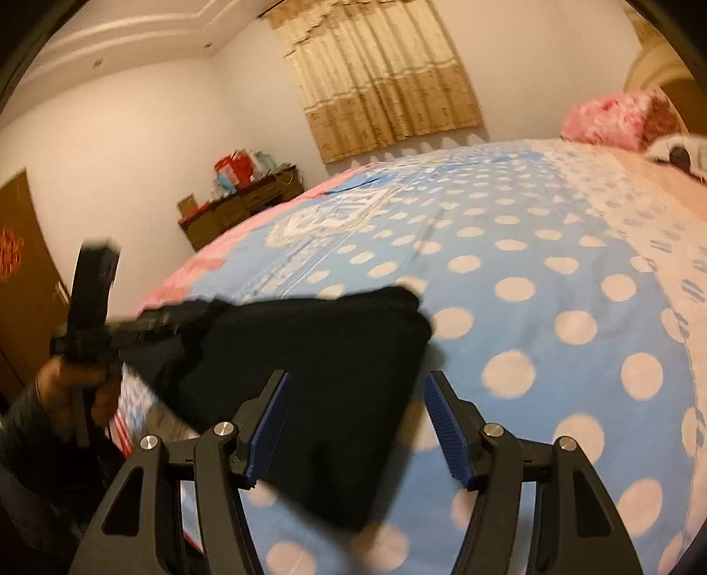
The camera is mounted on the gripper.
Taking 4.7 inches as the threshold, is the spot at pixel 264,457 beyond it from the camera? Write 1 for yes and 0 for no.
0
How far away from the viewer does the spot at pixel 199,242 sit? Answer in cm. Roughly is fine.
Approx. 202 centimeters.
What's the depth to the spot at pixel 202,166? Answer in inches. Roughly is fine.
Approx. 83 inches.
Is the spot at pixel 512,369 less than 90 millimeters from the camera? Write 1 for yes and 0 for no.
0
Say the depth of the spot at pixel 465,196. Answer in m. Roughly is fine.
Approx. 0.39 meters.
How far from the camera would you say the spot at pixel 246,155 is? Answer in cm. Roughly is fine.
Approx. 233 centimeters.
